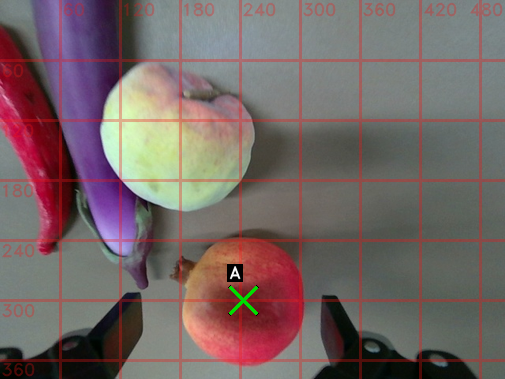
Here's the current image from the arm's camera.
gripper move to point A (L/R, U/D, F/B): 0.5 centimetres right, then 0.1 centimetres up, then 0.1 centimetres back
